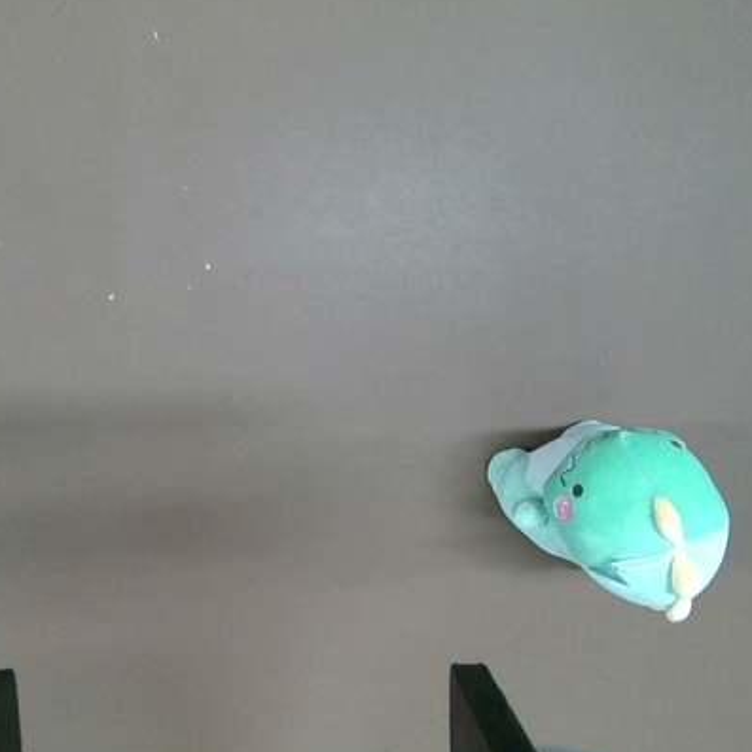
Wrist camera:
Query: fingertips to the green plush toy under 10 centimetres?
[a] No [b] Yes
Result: a
